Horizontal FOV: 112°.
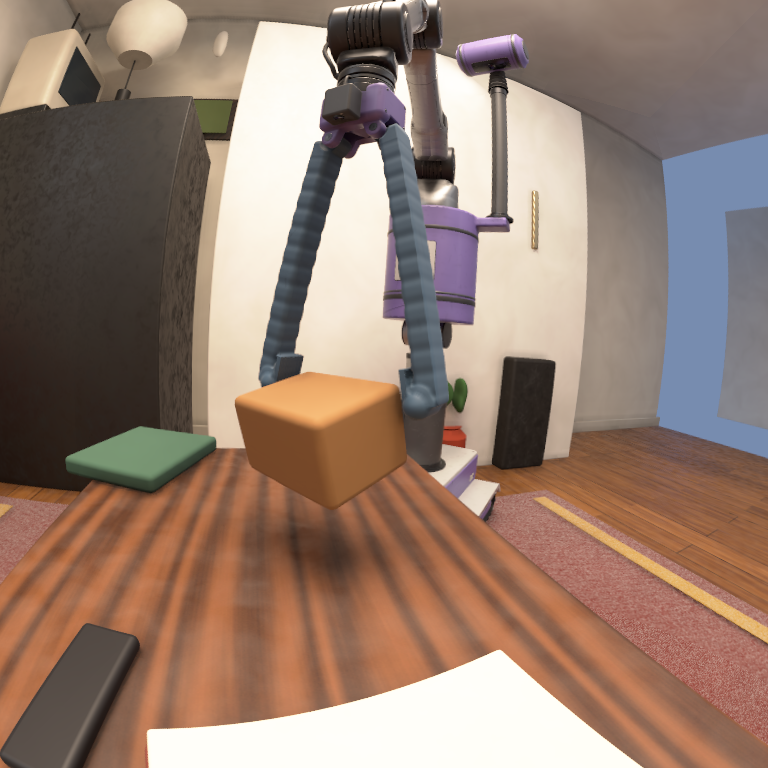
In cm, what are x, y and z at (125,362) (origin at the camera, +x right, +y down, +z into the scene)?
(-94.7, -7.9, 123.0)

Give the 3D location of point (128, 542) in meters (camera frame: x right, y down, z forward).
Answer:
(-0.271, 0.168, 0.334)

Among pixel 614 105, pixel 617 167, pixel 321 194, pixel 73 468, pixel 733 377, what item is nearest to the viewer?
pixel 321 194

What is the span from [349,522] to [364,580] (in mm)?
120

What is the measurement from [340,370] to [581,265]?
1.560 metres

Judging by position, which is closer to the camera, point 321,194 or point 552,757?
point 552,757

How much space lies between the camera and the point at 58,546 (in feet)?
0.944

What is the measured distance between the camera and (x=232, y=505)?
465mm

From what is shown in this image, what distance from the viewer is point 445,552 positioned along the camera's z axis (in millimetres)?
398

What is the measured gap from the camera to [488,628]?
0.273m

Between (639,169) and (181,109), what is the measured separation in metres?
3.888

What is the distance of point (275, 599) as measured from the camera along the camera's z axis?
29.6cm

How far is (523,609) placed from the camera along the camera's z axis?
296mm

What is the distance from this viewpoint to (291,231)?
1.245 ft

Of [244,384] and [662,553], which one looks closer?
[662,553]

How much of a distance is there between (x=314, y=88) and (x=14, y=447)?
2.095 meters

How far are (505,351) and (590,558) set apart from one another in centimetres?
118.2

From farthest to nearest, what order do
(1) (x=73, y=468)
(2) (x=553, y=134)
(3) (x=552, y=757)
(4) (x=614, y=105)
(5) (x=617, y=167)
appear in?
(5) (x=617, y=167)
(4) (x=614, y=105)
(2) (x=553, y=134)
(1) (x=73, y=468)
(3) (x=552, y=757)

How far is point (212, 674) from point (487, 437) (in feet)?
6.449

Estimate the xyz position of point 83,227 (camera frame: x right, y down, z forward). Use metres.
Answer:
(-1.126, -0.586, 1.094)

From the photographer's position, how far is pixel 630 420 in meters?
3.162

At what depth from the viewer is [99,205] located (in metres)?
1.100

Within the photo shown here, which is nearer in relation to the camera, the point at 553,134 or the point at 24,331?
the point at 24,331
